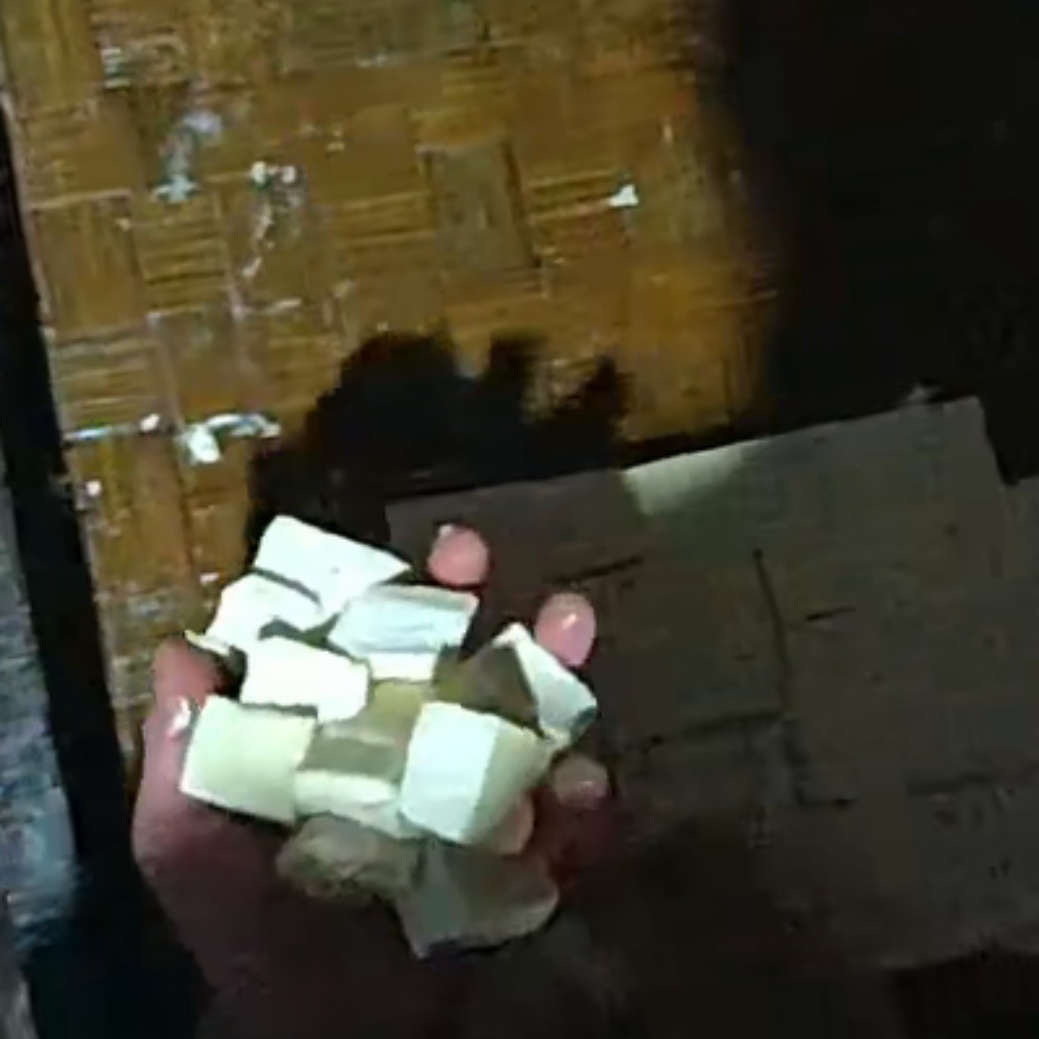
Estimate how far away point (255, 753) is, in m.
0.42
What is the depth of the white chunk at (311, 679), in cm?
43.0
